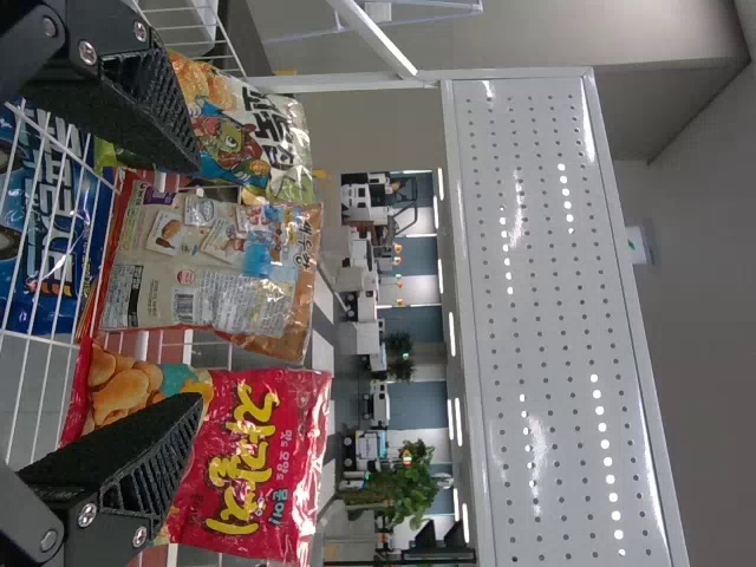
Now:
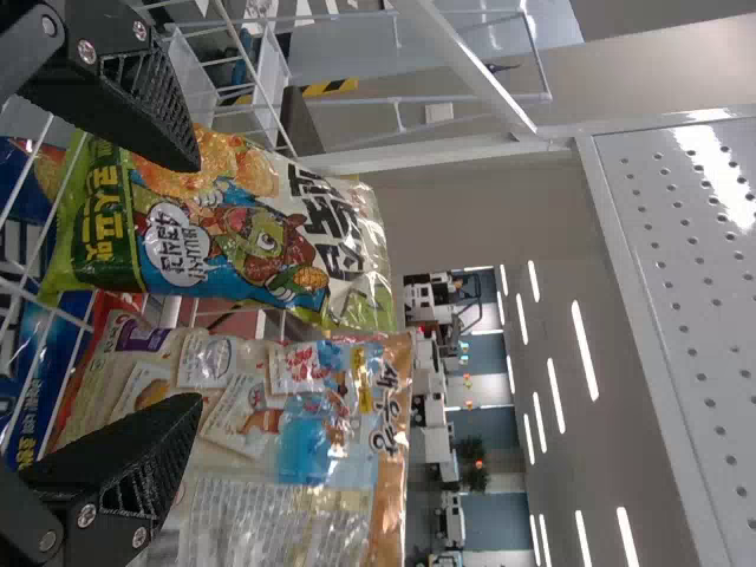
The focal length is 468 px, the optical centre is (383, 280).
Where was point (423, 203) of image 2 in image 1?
[358, 105]
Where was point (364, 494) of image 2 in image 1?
[290, 285]
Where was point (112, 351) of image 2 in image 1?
[142, 204]
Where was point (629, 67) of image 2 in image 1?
out of view
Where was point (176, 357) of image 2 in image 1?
[182, 208]
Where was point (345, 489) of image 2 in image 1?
[280, 282]
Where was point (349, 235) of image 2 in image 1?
[284, 140]
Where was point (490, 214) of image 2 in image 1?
[420, 120]
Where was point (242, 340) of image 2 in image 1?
[219, 202]
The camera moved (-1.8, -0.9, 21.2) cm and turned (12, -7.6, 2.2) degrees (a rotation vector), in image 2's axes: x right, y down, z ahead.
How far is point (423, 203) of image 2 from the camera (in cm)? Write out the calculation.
In image 1: (358, 105)
Lens distortion: small
With the camera's turn undone = (358, 105) rotated by (-12, 7.6, -2.2) degrees = (416, 210)
Shift in x = 416 − 423 = -7 px, too small to triangulate
Depth ≈ 196.6 cm
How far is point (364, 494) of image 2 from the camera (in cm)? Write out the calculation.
In image 1: (290, 285)
Lens distortion: small
With the camera's turn undone = (290, 285) rotated by (-12, 7.6, -2.2) degrees = (354, 386)
Shift in y = 386 − 494 = -108 px
Pixels from centre = 386 − 280 = 106 px
Depth = (focal length × move down − pixels from centre × move ahead) ÷ shift = (468 × (-0.9) − 106 × 21.2) ÷ (-108) = (-421.2 − 2247.2) ÷ (-108) = -2668.4 ÷ (-108) = 24.7 cm
